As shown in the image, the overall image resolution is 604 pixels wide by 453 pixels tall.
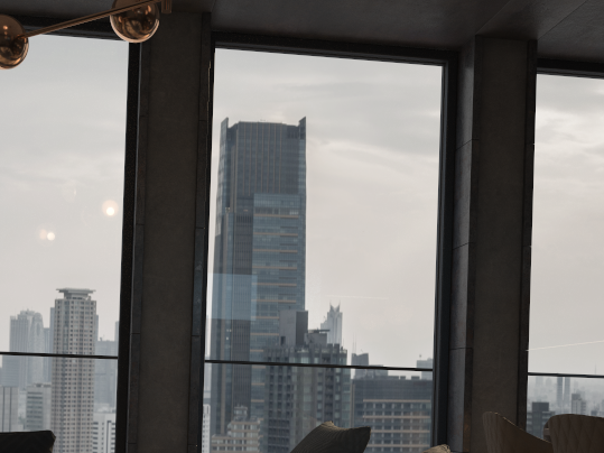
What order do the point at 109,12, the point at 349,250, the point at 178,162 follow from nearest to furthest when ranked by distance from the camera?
1. the point at 109,12
2. the point at 178,162
3. the point at 349,250

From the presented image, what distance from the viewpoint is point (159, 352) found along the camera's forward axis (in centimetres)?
539

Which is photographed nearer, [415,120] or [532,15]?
[532,15]

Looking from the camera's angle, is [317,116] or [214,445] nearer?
[214,445]

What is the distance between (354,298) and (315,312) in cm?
25

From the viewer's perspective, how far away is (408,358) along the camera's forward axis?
19.6 feet

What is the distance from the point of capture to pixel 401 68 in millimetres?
6264

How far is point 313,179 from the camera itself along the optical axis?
19.8ft

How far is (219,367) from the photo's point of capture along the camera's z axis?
572 centimetres

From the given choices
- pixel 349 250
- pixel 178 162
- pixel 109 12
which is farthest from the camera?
pixel 349 250

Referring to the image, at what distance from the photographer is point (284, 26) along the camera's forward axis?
234 inches

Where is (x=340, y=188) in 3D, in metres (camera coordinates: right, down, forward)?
(0.22, -0.21, 6.05)

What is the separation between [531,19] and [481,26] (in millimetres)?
274

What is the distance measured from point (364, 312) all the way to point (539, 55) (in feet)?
6.22

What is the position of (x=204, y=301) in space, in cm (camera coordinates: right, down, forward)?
(-56, 43, 572)

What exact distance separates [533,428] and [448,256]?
46.3 inches

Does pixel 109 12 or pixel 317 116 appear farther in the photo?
pixel 317 116

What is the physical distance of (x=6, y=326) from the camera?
549 centimetres

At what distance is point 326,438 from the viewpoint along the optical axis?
9.91 ft

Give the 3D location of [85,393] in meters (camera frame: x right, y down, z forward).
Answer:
(-1.23, 0.94, 5.52)

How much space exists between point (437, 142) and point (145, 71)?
1.83m

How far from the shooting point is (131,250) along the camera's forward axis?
5681mm

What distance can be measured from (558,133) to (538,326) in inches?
47.0
